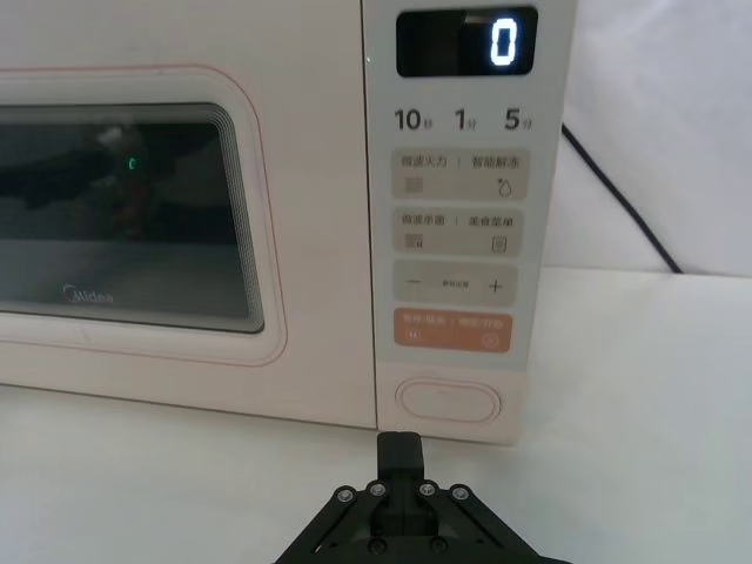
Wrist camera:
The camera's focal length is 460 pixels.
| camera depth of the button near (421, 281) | 9.0 inches |
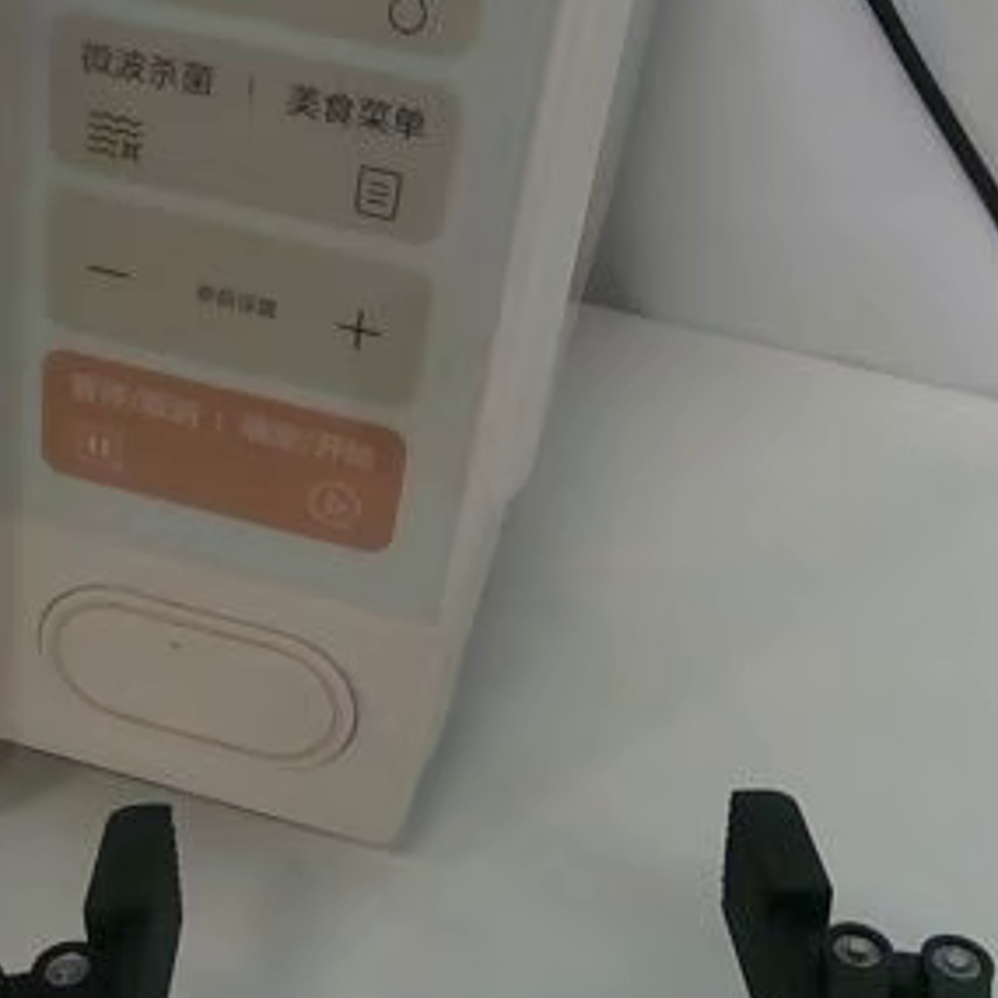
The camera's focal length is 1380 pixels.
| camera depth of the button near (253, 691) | 9.4 inches |
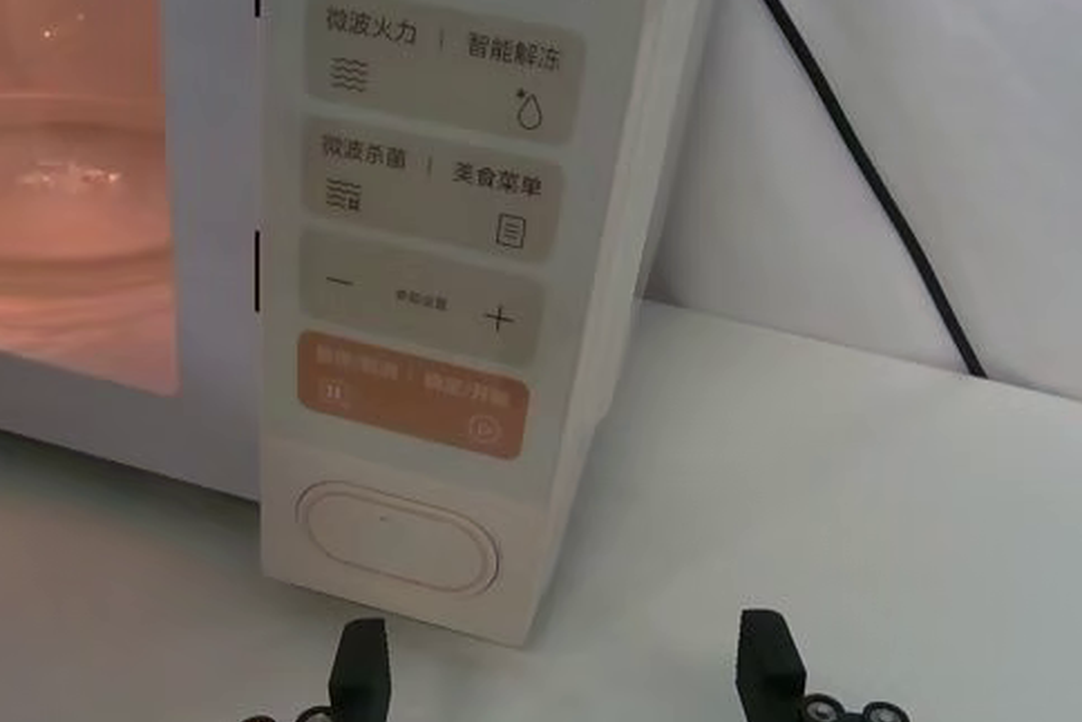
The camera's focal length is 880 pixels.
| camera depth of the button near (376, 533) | 9.5 inches |
